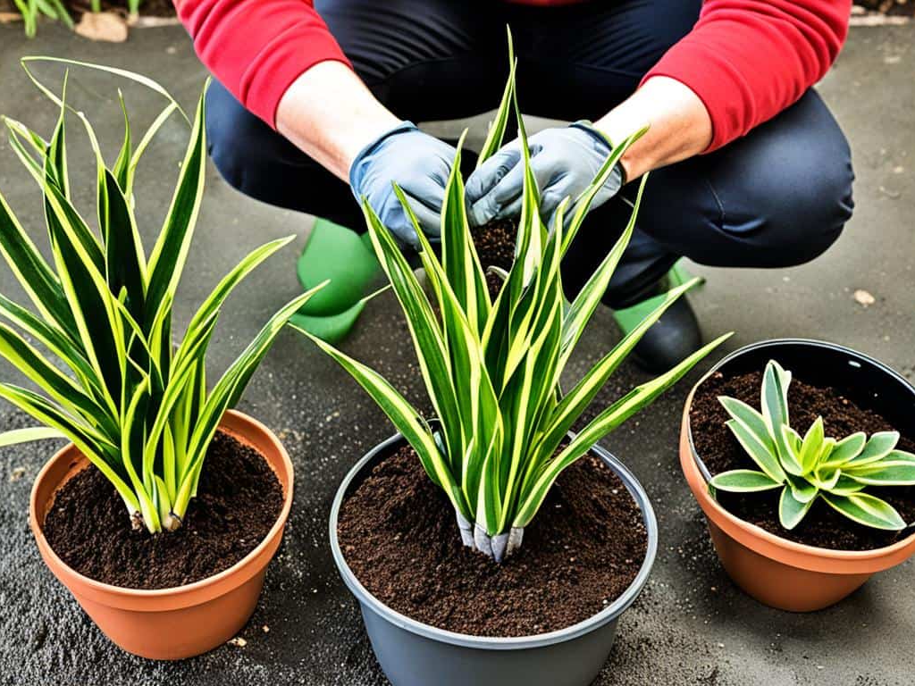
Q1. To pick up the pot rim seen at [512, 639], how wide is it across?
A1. Probably around 24 cm.

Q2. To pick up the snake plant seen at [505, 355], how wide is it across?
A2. Probably around 37 cm.

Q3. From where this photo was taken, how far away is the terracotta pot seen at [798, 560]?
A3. Around 139 cm.

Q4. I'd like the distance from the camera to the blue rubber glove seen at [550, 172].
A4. Depth: 134 cm.

